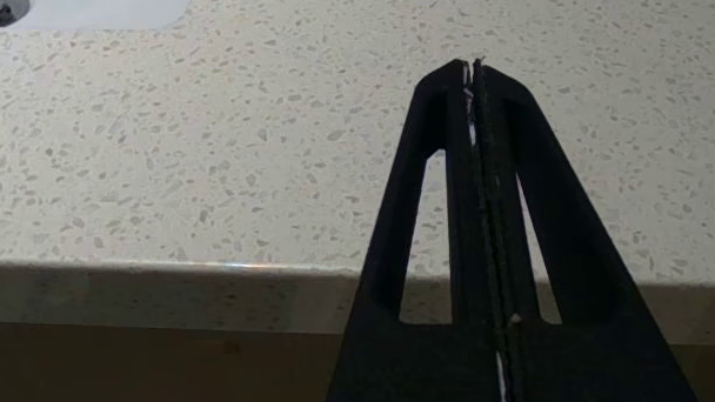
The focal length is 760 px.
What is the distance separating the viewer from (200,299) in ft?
0.84

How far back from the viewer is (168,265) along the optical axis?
0.812ft

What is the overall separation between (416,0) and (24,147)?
0.560 feet

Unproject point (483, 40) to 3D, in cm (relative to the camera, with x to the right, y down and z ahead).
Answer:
(5.4, -6.8, 30.8)

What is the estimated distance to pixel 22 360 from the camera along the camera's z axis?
0.32 m

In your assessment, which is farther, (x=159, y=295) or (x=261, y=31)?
(x=261, y=31)

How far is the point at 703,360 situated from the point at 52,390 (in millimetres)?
261

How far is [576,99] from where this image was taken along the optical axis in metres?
0.28

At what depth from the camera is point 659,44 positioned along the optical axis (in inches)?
11.83

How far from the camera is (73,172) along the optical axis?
0.28 meters

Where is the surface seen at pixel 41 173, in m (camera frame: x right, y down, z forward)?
(-0.111, -0.011, 0.276)

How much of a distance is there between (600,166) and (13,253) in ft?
0.65

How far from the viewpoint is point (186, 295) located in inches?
10.06

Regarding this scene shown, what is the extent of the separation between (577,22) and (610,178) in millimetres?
89

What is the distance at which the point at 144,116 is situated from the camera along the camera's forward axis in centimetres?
29.2

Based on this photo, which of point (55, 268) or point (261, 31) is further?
point (261, 31)

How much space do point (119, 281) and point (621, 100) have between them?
0.628 feet

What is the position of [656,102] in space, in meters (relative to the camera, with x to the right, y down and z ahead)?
(0.115, -0.038, 0.279)

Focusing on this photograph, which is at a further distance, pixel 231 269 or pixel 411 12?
pixel 411 12

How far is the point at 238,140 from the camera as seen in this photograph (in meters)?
0.28

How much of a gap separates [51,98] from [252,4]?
93mm
